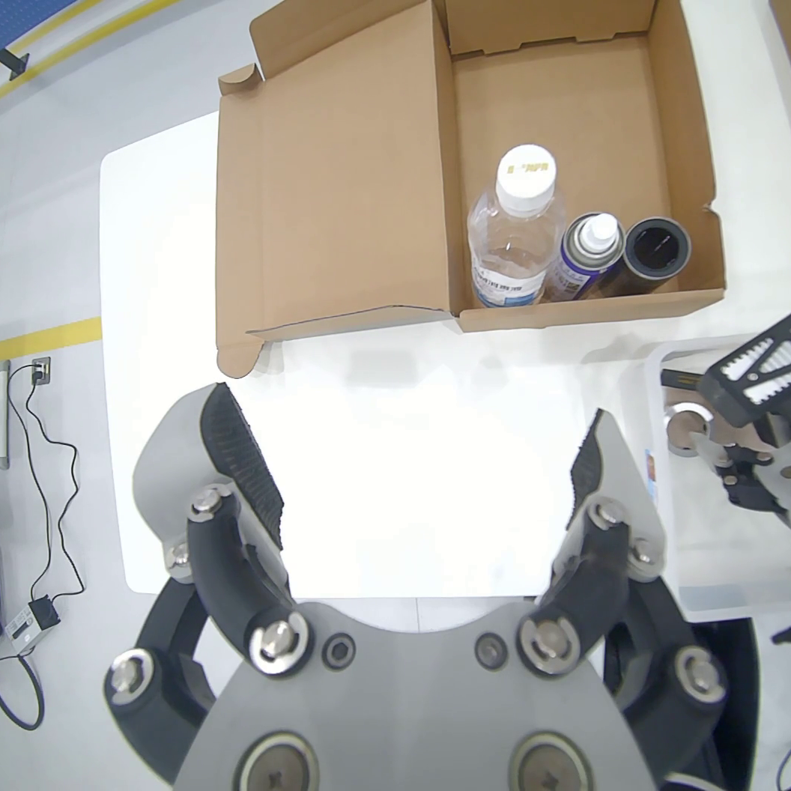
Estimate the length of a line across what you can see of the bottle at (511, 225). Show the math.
Actual size ≈ 6.2 cm
Edge pixels: (468, 229), (564, 221)
Size in the image = √((564 − 468)² + (229 − 221)²) = 96 px
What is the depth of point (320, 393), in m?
0.397
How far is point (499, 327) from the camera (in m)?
0.348
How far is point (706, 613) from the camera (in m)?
0.309
